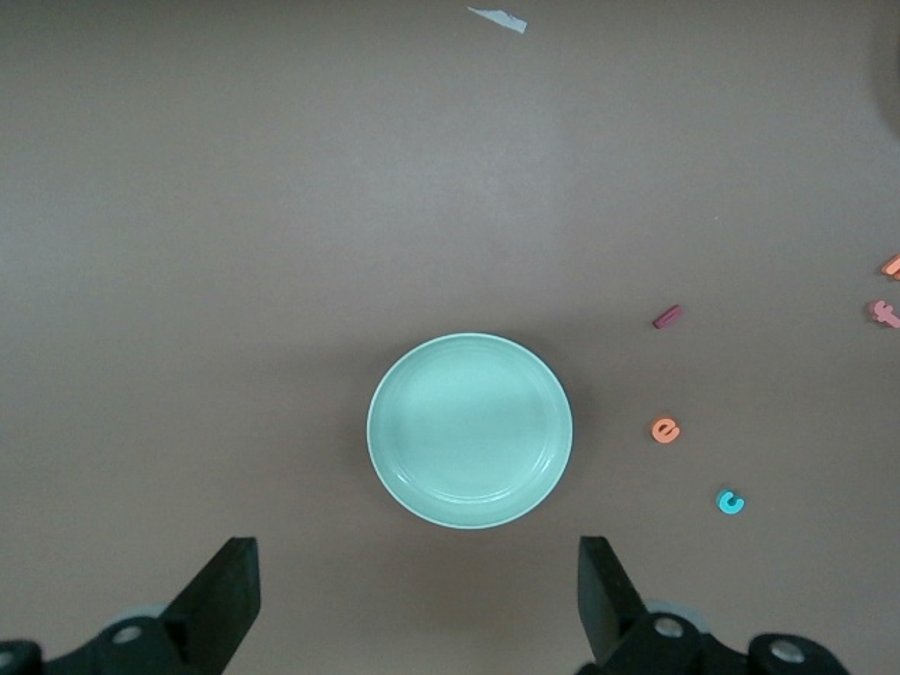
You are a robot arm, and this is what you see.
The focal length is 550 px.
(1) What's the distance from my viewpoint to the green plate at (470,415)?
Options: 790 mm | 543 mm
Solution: 543 mm
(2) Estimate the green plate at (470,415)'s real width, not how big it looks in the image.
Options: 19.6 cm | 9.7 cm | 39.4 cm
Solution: 19.6 cm
